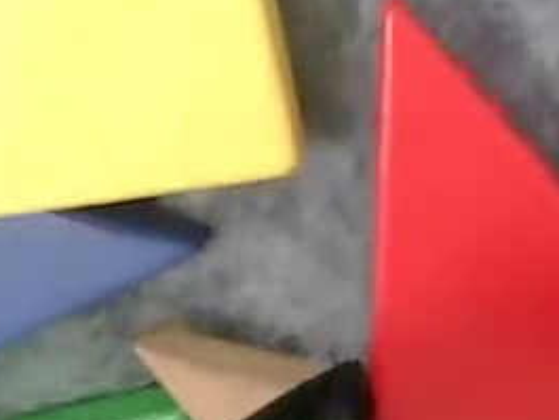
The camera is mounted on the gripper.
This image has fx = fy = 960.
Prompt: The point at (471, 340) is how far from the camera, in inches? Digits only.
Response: 4.4

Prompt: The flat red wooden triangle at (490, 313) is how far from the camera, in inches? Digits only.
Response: 4.3

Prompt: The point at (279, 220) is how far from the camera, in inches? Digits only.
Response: 5.0

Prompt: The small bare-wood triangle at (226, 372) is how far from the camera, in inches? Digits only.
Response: 5.3

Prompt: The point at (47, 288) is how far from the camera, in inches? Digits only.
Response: 5.1

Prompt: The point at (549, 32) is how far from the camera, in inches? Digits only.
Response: 4.3

